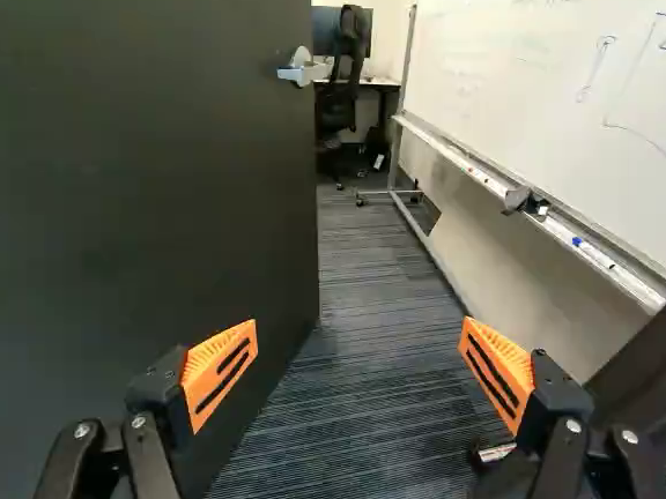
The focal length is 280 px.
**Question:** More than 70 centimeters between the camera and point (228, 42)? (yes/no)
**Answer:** No

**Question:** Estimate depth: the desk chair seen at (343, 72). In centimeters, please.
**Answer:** 215.6 centimeters or so.

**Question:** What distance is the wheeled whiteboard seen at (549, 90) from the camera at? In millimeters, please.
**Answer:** I'd say 772 millimeters.

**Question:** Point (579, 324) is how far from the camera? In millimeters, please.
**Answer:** I'd estimate 795 millimeters.

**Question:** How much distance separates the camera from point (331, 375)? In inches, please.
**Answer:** Its depth is about 42.8 inches.

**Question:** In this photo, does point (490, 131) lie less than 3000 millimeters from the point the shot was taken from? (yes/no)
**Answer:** Yes

